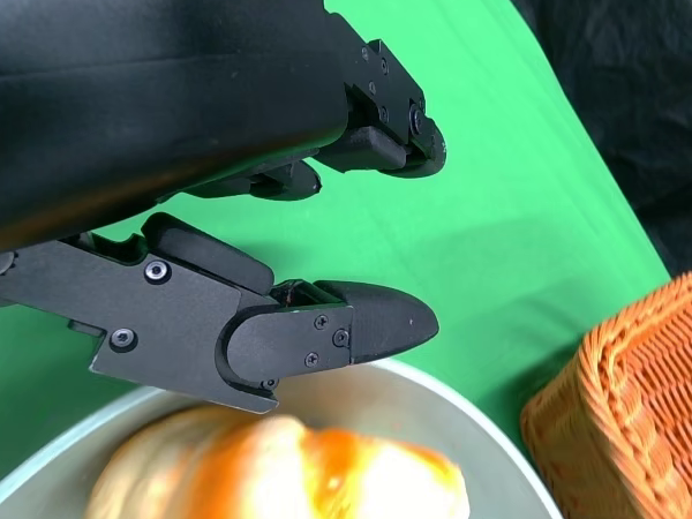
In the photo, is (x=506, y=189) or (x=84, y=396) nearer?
(x=84, y=396)

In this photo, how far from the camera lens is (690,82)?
61.2cm

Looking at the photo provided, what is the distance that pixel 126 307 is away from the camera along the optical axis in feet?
0.281

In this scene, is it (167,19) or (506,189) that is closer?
(167,19)

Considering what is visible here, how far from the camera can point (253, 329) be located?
0.097m

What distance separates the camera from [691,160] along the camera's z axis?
629mm

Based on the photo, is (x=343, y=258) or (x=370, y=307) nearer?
(x=370, y=307)

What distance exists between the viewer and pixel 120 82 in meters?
0.061

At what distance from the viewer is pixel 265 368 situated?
0.326ft

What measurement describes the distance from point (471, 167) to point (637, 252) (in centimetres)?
20.4

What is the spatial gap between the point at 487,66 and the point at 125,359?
1.461 feet

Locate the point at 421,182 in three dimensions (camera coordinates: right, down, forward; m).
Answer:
(0.055, -0.056, 0.327)

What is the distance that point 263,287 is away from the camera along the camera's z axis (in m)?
0.105

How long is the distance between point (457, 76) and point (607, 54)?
0.437m

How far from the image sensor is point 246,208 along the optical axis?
255 mm

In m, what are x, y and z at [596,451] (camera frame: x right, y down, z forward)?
(0.117, 0.090, 0.206)

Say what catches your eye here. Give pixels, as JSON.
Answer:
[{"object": "bread", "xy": [283, 489]}]

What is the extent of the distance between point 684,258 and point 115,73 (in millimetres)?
815
